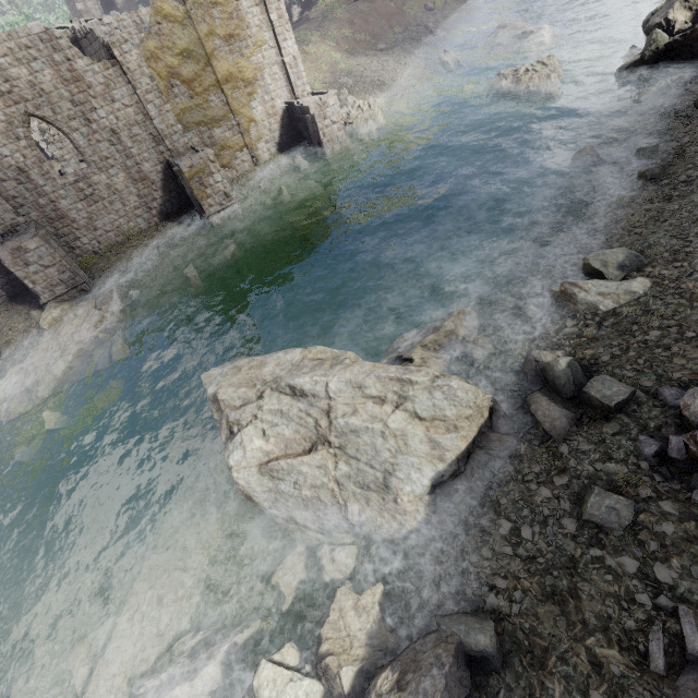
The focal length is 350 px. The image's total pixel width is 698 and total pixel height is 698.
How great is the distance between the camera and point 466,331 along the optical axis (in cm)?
1065

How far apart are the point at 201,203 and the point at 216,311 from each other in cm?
813

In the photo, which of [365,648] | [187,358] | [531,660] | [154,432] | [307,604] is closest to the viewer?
[531,660]

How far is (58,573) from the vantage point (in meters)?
10.8

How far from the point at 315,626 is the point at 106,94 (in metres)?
25.7

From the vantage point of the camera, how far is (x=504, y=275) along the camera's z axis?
41.2 feet

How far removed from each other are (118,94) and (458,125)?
19980 mm

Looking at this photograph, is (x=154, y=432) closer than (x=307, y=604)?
No

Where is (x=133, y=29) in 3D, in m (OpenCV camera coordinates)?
(-15.49, -22.94, 25.09)

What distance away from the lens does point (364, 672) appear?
6027mm

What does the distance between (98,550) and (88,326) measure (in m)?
10.7

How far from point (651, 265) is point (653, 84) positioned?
595 inches

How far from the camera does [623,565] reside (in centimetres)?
559

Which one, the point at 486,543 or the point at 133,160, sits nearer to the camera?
the point at 486,543

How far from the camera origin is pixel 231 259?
19.5 metres

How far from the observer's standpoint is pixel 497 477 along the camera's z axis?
7547mm

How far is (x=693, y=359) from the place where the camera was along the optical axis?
7.14 meters

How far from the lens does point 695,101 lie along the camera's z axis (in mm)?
13977

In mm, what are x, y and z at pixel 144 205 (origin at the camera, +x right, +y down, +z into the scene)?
(-12881, -9034, 21984)

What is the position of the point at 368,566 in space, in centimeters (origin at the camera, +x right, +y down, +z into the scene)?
(42, 480, 770)

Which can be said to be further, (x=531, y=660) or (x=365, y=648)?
(x=365, y=648)

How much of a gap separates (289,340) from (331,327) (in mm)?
1866

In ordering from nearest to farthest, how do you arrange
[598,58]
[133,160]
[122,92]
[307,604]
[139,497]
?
[307,604] → [139,497] → [122,92] → [133,160] → [598,58]
